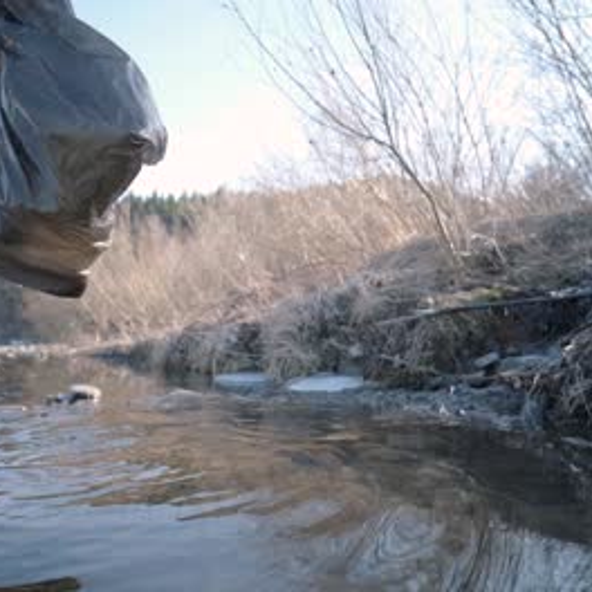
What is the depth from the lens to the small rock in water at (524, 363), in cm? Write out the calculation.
Edge pixels: (498, 367), (559, 359)
Physical span across the view ≈ 30.6 cm
Span in pixels = √((559 - 498)² + (367 - 359)²) = 62 px
Focal length ≈ 670 px
Distance from the camera = focal length × physical span / span in pixels = 670 × 30.6 / 62 = 330.7 cm
